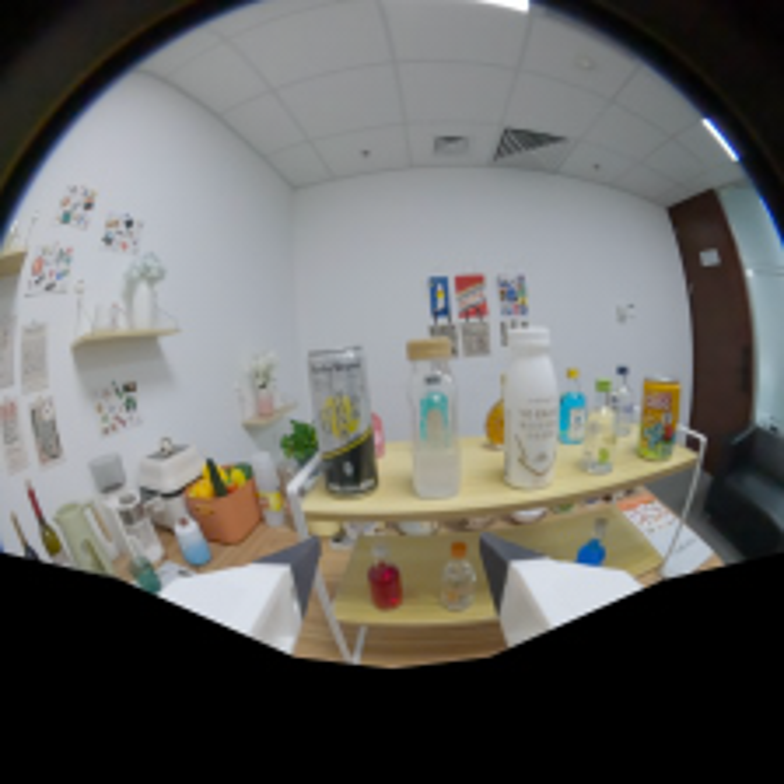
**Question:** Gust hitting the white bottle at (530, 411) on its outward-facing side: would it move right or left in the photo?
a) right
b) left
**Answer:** b

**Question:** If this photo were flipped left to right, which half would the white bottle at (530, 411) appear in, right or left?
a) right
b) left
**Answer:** b

